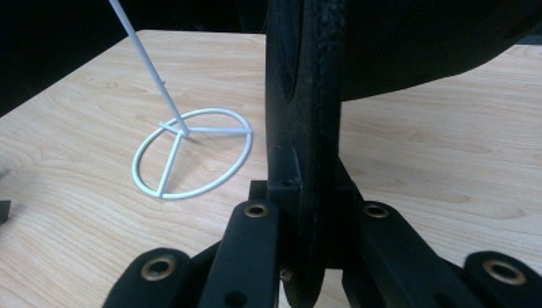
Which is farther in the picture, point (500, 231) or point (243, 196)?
point (243, 196)

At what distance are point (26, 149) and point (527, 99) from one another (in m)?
0.601

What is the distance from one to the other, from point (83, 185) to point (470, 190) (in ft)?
1.246

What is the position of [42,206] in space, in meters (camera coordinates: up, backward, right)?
(-0.057, -0.314, -0.246)

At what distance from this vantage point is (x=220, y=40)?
0.533 m

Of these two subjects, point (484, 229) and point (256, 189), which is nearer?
point (256, 189)

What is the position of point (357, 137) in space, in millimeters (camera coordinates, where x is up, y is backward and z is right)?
(16, -296, 86)

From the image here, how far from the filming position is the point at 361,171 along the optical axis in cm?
26.6

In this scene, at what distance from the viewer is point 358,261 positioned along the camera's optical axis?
2.94 inches

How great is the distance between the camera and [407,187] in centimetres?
24.5

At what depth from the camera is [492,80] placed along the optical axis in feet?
1.039

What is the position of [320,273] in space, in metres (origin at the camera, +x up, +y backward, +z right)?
(-0.030, -0.074, 0.012)

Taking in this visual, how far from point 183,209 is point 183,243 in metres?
0.036

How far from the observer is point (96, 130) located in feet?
1.314

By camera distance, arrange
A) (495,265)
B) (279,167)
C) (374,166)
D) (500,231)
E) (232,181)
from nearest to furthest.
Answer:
(495,265)
(279,167)
(500,231)
(374,166)
(232,181)

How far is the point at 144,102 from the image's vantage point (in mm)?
428

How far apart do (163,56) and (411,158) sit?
1.494 feet

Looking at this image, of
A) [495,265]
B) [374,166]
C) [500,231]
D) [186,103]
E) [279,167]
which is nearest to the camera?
[495,265]

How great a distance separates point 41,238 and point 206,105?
0.748ft

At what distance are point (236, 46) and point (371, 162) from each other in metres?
0.333

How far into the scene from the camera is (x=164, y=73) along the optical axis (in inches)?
18.93

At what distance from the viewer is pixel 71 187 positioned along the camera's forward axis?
32.7cm

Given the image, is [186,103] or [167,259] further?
[186,103]
